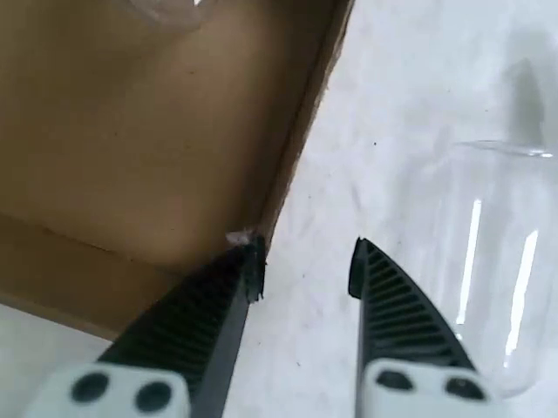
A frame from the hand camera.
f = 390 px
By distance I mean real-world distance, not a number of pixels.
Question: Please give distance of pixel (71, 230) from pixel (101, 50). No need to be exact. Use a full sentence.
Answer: The estimated distance from pixel (101, 50) to pixel (71, 230) is 77 mm.

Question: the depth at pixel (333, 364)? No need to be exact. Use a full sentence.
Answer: The camera is separated from pixel (333, 364) by 182 mm.

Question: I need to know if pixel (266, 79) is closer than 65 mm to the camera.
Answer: No

